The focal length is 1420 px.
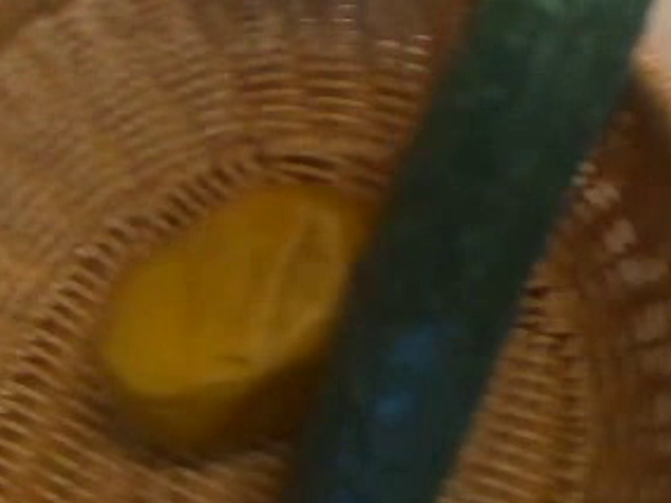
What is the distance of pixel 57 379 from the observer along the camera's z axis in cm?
41.4

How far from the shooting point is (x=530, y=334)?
38.6 centimetres

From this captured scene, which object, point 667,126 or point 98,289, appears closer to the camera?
point 667,126

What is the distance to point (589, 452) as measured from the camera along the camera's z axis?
0.37 metres

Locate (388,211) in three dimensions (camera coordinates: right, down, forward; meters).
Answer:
(0.012, -0.009, 0.325)

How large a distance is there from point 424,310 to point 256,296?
0.05 metres

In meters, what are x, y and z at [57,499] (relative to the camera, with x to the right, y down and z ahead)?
(-0.079, 0.071, 0.403)

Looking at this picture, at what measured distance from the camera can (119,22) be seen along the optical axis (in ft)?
1.32

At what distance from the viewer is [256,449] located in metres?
0.39

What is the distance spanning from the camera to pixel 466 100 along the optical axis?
1.024 ft

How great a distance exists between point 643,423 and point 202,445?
114 millimetres

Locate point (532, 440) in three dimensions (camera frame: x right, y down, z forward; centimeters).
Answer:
(5.2, 5.0, 37.7)

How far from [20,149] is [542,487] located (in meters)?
0.18

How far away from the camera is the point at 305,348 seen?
34.5 centimetres

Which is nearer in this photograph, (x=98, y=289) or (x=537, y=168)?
(x=537, y=168)

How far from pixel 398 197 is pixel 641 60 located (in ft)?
0.21

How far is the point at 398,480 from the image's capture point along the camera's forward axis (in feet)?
1.06

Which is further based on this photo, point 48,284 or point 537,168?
point 48,284

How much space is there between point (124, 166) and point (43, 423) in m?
0.08

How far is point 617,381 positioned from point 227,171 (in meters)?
0.13

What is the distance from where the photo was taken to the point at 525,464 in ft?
1.23
